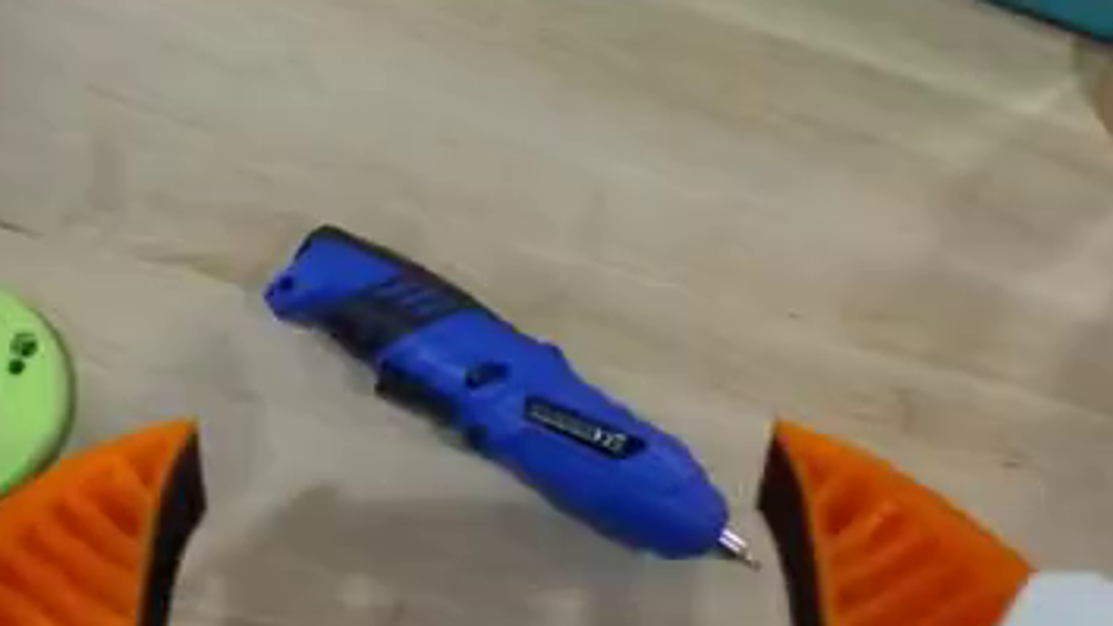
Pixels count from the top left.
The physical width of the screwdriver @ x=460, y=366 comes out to 0.050 meters.
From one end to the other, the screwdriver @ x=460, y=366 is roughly 0.223 meters.
